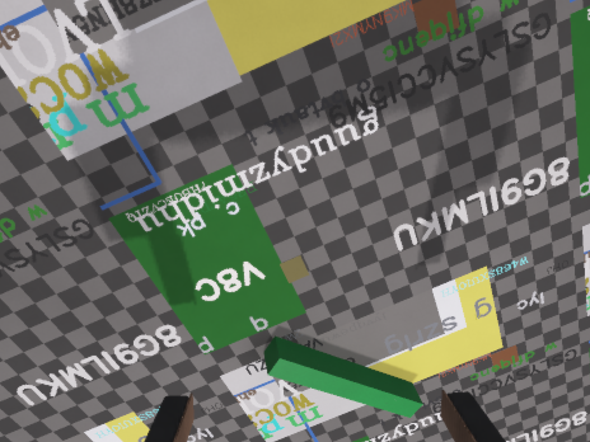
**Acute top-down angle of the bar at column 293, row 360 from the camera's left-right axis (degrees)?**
31

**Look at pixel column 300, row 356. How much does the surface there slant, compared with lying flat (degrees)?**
90

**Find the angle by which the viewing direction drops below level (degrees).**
59

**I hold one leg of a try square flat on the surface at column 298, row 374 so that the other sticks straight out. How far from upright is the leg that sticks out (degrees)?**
0

